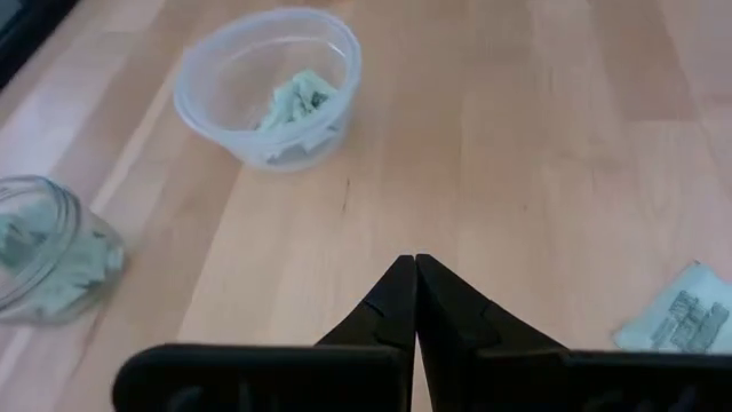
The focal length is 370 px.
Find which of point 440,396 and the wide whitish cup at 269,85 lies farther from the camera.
The wide whitish cup at 269,85.

